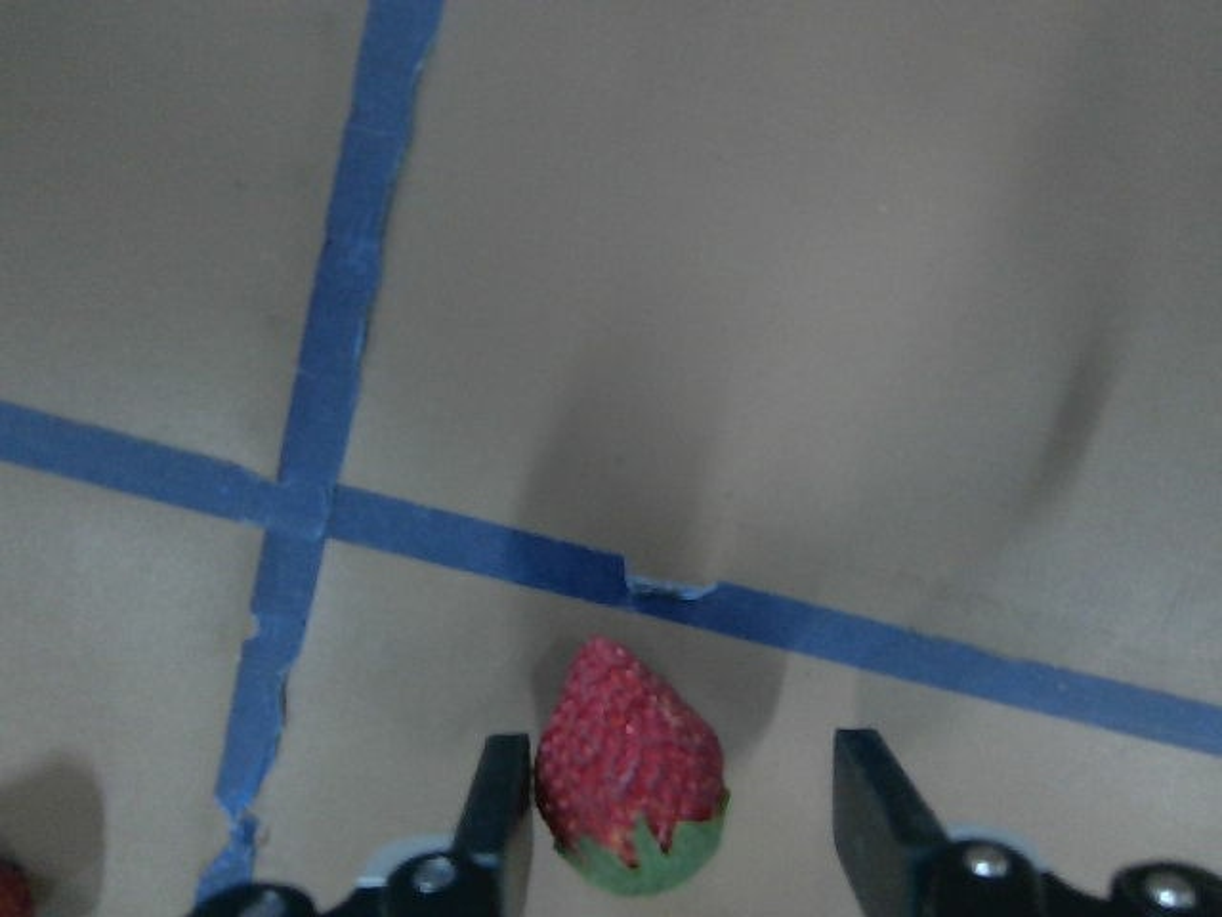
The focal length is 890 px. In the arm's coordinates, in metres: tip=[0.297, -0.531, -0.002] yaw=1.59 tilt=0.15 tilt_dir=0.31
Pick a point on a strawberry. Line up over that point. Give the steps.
Strawberry: at (631, 788)
Spot straight below the gripper: (681, 781)
Gap right in the picture ≈ -0.010 m
Gap up in the picture ≈ 0.018 m
Picture right, in the arm's axes = (cos(yaw), sin(yaw)) = (cos(1.59), sin(1.59)) = (-0.019, 1.000)
Picture up, in the arm's axes = (-sin(yaw), cos(yaw)) = (-1.000, -0.019)
Move = gap right × picture right + gap up × picture up = -0.010 × (-0.019, 1.000) + 0.018 × (-1.000, -0.019) = (-0.018, -0.010) m
Target = tip + move = (0.297, -0.531) + (-0.018, -0.010) = (0.279, -0.541) m
Length of the move = √((-0.018)² + (-0.010)²) = 0.021 m
Lined up already (within 0.02 m)? 0.021 ≥ 0.02, so no
